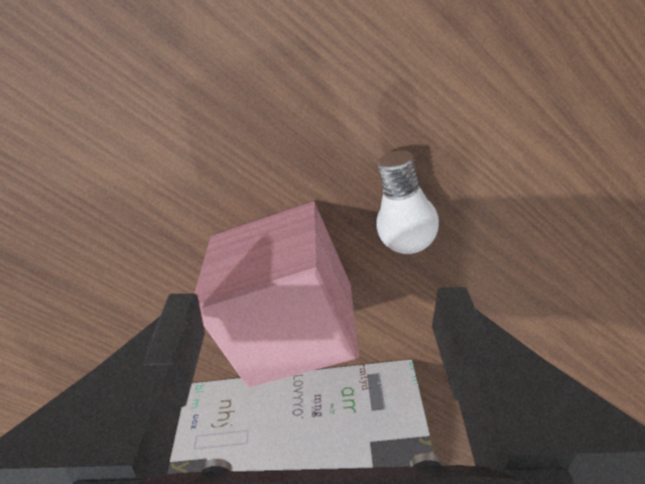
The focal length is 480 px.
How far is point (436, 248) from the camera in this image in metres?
0.19

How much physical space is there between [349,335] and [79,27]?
0.402 ft

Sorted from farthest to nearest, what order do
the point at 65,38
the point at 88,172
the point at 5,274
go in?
the point at 5,274 > the point at 88,172 > the point at 65,38

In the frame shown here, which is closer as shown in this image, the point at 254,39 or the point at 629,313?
the point at 254,39

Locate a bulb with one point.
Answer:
[404,206]

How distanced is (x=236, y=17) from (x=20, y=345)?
16.9cm

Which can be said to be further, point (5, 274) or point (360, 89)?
point (5, 274)

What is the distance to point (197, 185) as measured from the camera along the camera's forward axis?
16.8 cm

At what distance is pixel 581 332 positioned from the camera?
215 mm

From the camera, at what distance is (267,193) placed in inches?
6.72

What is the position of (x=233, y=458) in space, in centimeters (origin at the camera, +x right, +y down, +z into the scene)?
(-3.6, 8.6, 19.2)

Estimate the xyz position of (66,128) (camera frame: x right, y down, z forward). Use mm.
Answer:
(-83, -37, 155)

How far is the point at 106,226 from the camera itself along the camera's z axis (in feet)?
0.58

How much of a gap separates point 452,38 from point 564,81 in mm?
40

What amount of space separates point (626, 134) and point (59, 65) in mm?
183

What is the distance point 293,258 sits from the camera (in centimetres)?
14.8

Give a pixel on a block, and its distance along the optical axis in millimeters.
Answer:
[277,296], 144 millimeters

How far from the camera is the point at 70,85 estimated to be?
148 mm

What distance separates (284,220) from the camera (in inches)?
6.63
